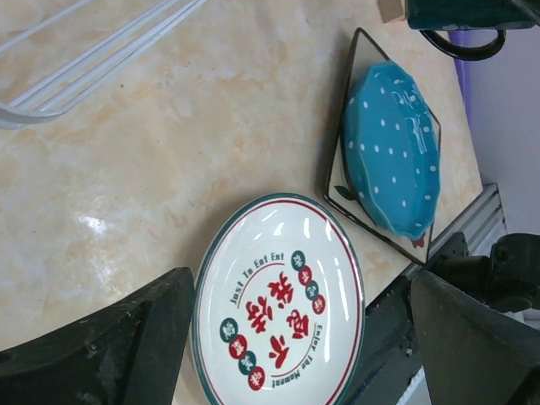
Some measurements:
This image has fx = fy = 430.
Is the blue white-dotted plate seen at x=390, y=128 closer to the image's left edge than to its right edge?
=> no
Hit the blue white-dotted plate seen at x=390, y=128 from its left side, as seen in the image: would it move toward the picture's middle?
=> no
